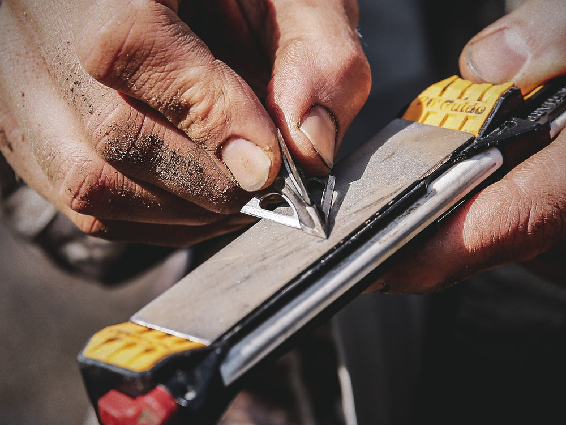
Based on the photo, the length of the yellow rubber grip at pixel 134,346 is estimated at 2.9 cm.
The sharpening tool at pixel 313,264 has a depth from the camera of 16.5 cm.
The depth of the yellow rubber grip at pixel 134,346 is 14.8 cm.
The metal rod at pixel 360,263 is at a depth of 16.8 cm.
